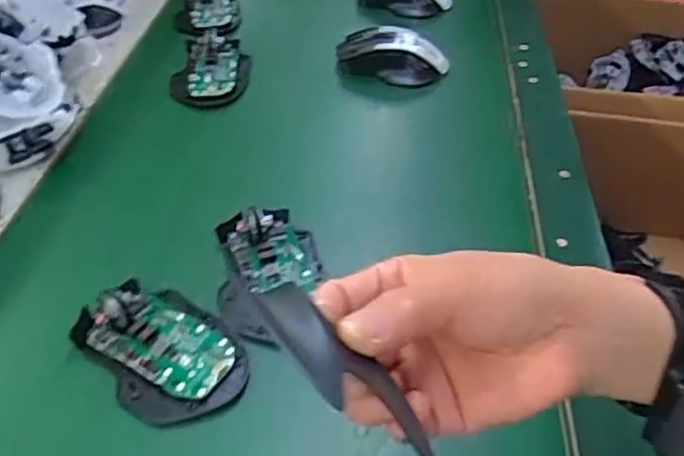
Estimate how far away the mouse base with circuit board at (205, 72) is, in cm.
68.9
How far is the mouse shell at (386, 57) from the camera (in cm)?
69.9
